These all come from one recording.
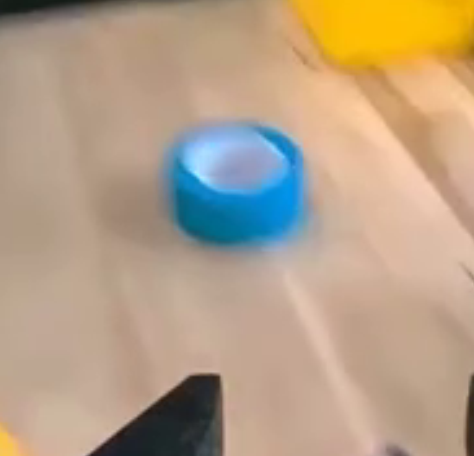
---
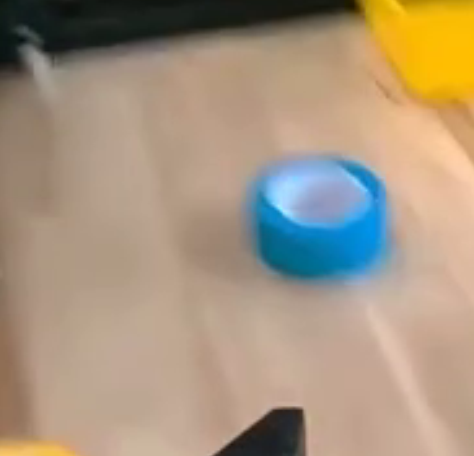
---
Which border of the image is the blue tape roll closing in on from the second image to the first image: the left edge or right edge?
left edge
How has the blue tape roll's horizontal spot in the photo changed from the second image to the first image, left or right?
left
